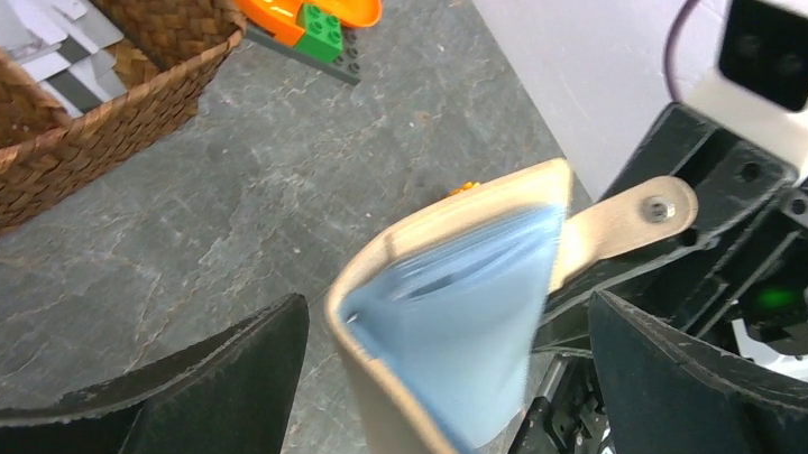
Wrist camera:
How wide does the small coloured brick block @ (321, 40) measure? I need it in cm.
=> roughly 3.4 cm
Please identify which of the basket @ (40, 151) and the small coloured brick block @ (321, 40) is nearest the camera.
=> the basket
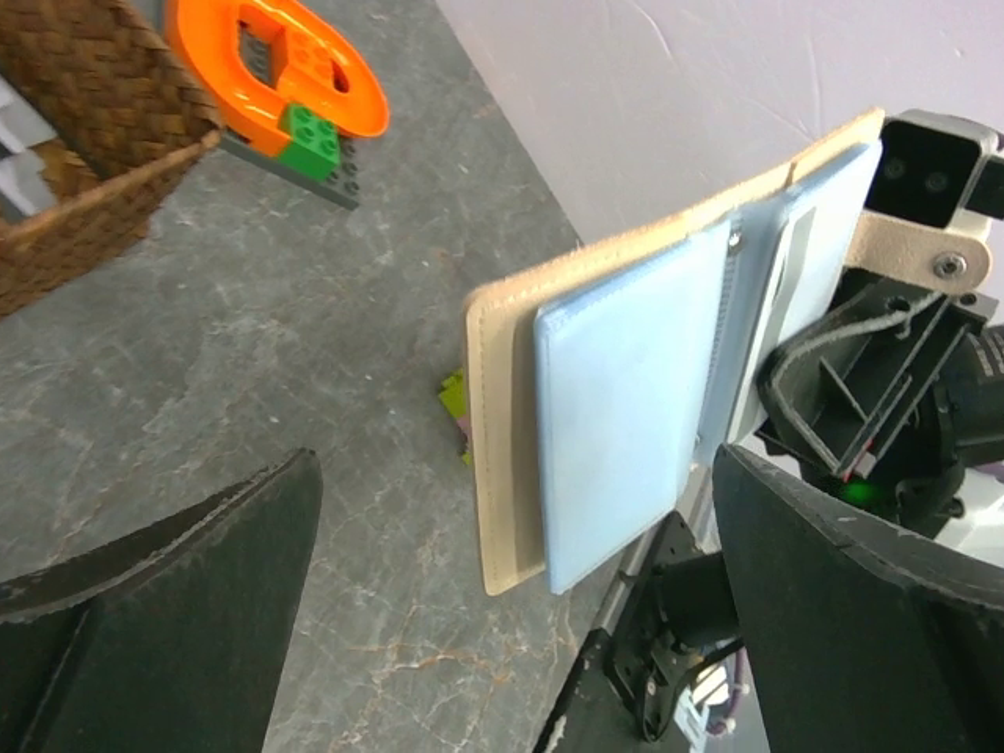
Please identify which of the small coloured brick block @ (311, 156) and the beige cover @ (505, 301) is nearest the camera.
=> the beige cover
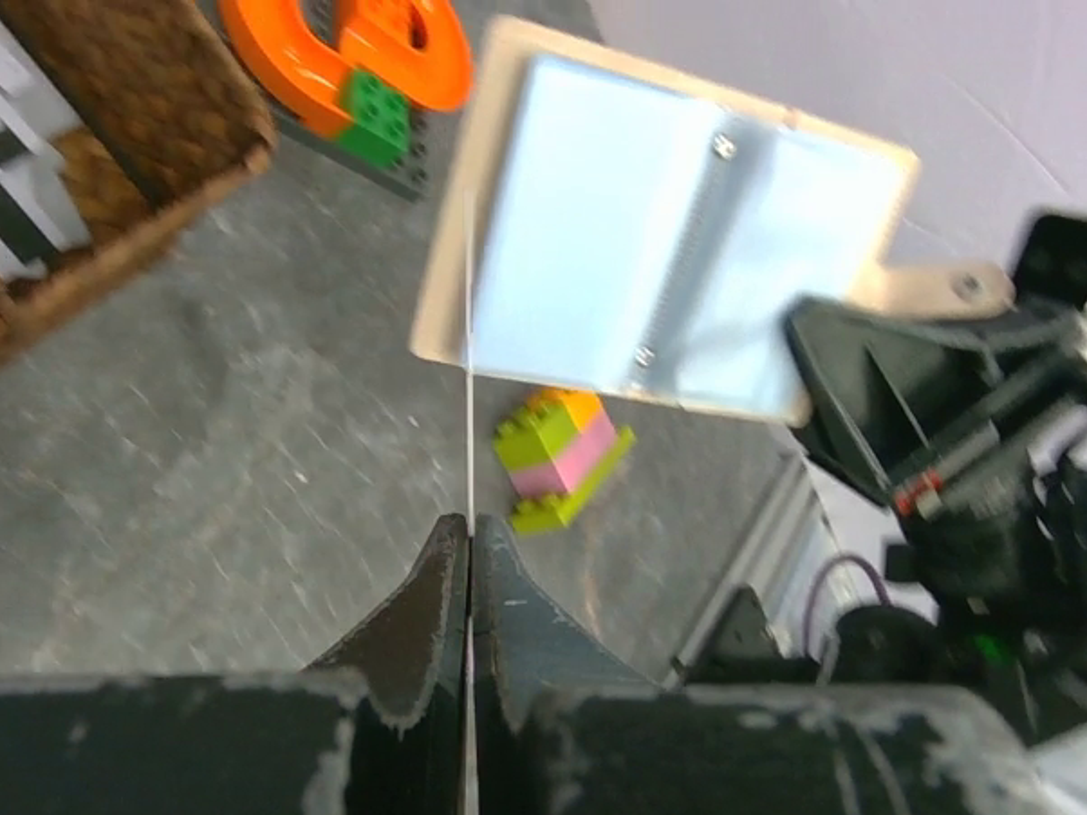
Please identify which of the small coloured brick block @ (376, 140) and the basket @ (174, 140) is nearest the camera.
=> the basket
